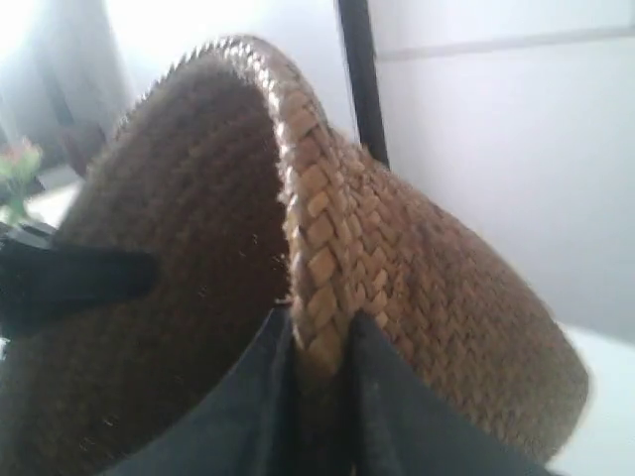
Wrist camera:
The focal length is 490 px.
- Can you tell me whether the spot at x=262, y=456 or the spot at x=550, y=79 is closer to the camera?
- The spot at x=262, y=456 is closer to the camera.
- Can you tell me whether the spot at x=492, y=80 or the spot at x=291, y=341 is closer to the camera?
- The spot at x=291, y=341 is closer to the camera.
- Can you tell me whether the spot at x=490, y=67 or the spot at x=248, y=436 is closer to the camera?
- The spot at x=248, y=436 is closer to the camera.
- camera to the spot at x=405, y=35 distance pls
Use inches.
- That's 33.6 inches.
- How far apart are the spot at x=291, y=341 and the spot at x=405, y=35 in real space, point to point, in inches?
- Around 33.2 inches.
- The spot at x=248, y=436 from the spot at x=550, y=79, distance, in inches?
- Roughly 30.7 inches.
